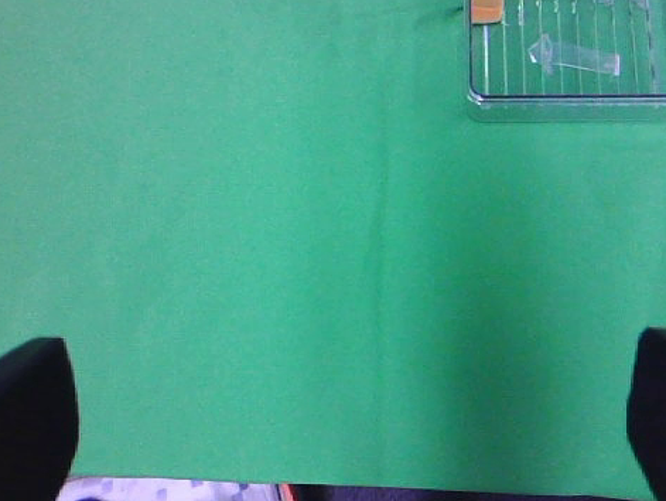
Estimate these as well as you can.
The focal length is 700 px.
The camera sees the spot at <37, 497> at a depth of 11.1 centimetres.
The distance separating the spot at <364, 479> and the spot at <348, 259> is roughly 12.0 centimetres.
Measured from the camera, the spot at <348, 259> is 40.7 centimetres away.
Measured point to point, the spot at <484, 71> and the spot at <191, 347> are 23.8 centimetres apart.
Looking through the camera, the spot at <272, 156> is about 42.0 centimetres away.
